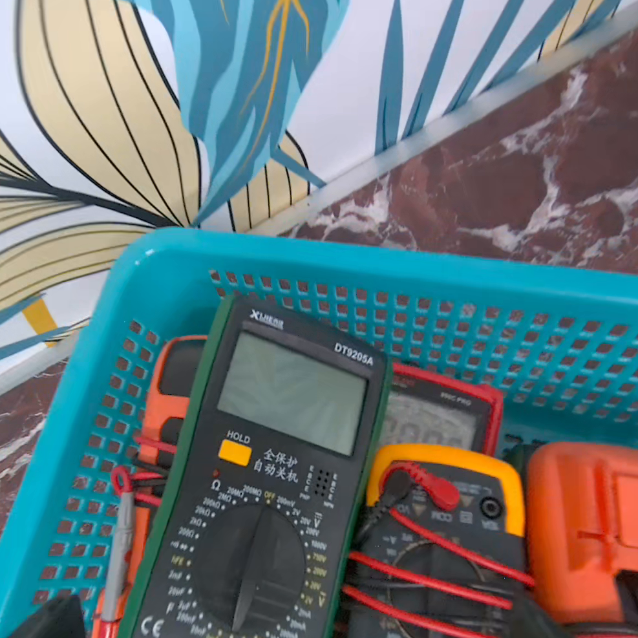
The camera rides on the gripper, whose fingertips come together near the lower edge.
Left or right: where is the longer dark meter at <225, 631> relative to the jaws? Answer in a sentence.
With respect to the fingers, the longer dark meter at <225, 631> is located on the left.
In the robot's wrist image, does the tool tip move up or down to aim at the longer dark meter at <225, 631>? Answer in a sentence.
In my own camera frame, to point at the longer dark meter at <225, 631> I have to go down.
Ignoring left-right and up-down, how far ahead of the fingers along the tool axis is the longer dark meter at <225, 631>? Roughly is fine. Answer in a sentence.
The axial distance from the jaws to the longer dark meter at <225, 631> is 4 cm.
